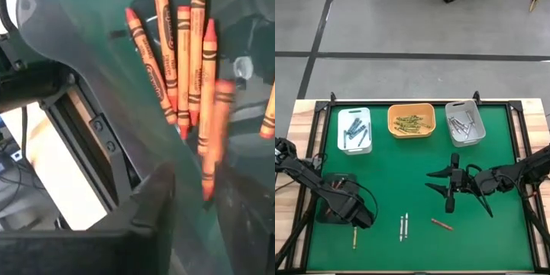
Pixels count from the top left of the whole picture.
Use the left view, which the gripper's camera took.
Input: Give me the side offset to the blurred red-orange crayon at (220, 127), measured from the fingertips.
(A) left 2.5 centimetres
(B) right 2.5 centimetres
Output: B
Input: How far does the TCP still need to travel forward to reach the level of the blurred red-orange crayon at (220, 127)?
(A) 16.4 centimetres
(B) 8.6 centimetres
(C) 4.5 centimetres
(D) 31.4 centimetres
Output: B
